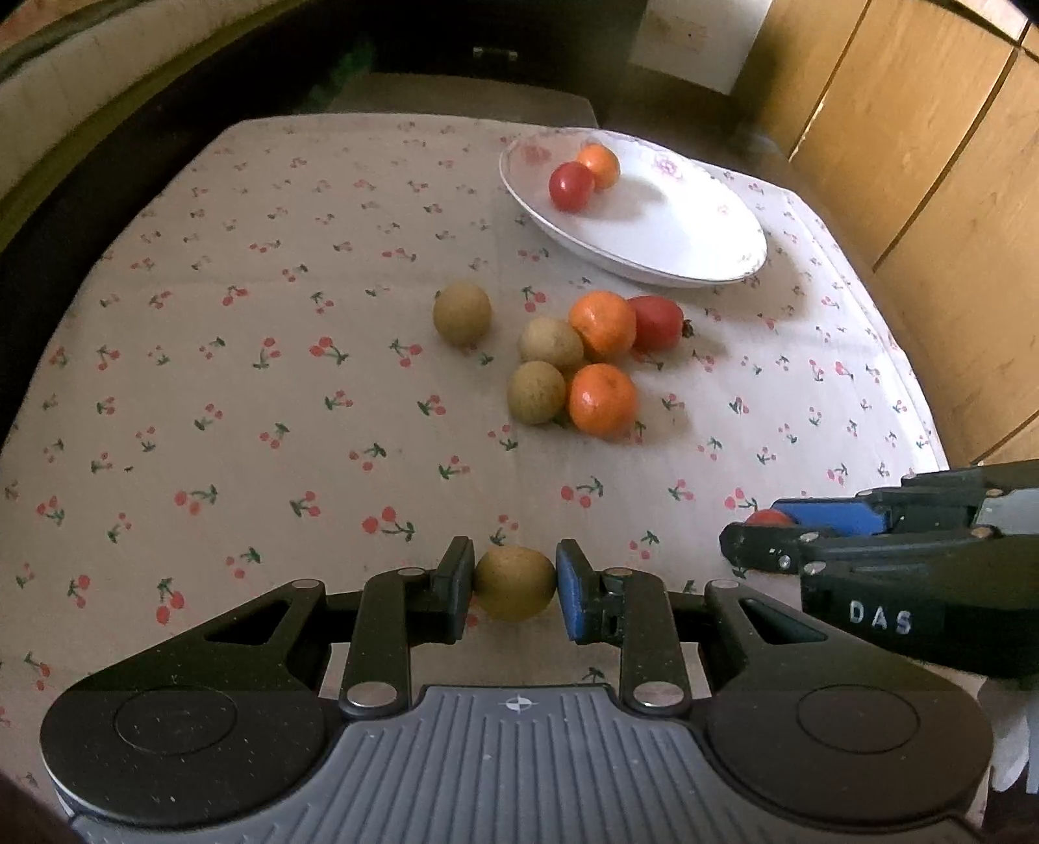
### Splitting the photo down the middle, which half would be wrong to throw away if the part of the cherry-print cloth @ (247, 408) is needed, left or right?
left

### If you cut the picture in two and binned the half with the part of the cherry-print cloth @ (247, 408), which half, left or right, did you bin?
left

